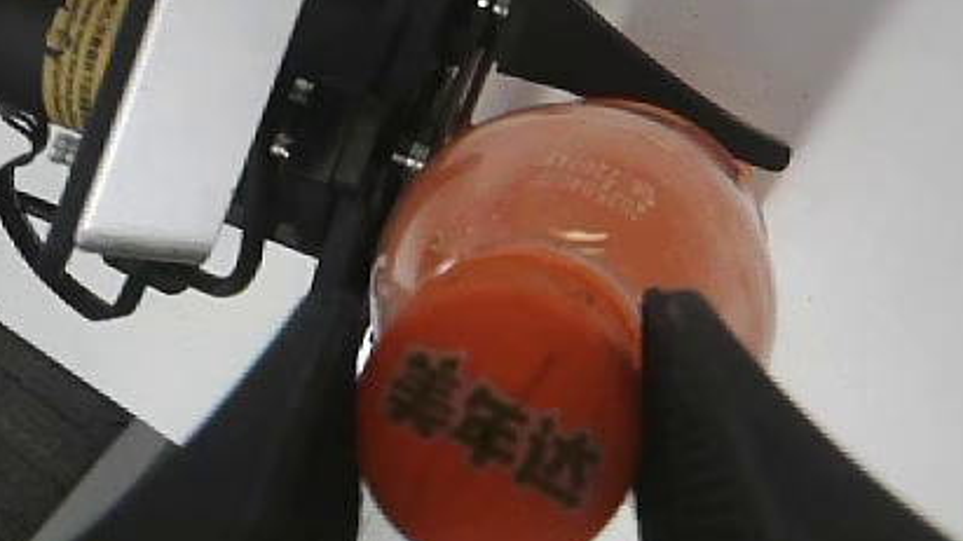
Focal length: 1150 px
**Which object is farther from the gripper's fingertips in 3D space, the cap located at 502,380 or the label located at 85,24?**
label

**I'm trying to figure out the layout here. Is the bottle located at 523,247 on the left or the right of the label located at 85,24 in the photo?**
right

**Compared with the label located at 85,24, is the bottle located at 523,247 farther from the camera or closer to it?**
closer

